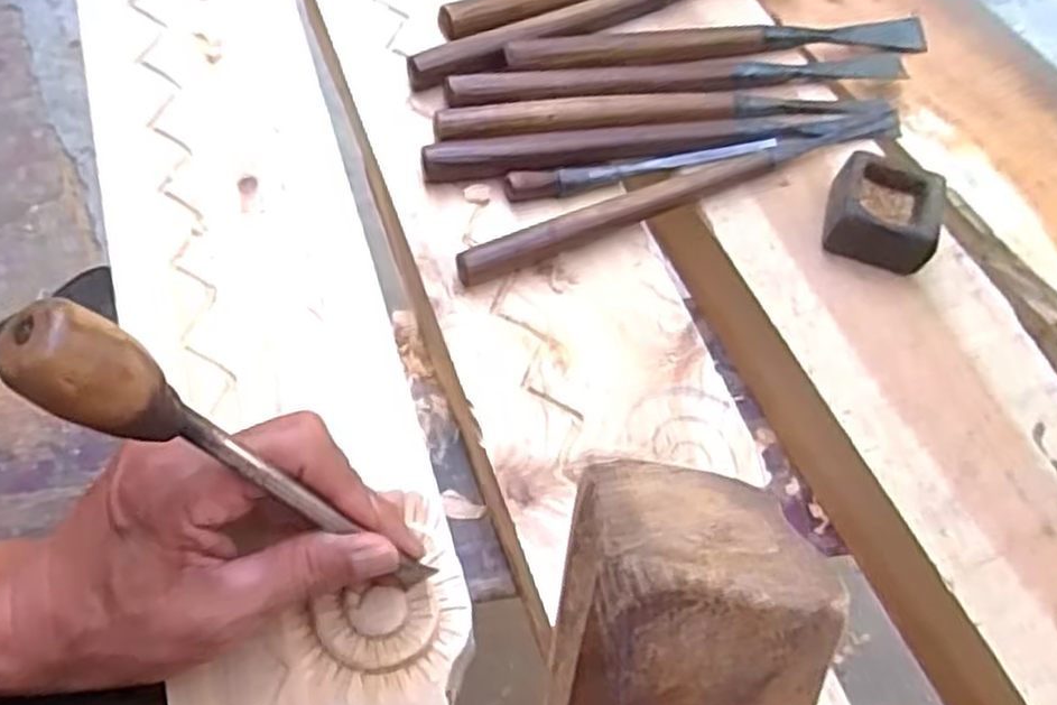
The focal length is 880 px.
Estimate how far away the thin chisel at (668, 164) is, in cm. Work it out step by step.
Opposite edges: (502, 183), (775, 147)
True size ≈ 14.1 cm
Size in pixels = √((775 - 502)² + (183 - 147)²) = 275 px
Distance from the camera = focal length · true size / size in pixels = 880 · 14.1 / 275 = 45.1 cm
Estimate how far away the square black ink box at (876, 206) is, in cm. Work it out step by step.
Opposite edges: (827, 196), (941, 231)
True size ≈ 5.9 cm
Size in pixels = √((941 - 827)² + (231 - 196)²) = 119 px
Distance from the camera = focal length · true size / size in pixels = 880 · 5.9 / 119 = 43.6 cm
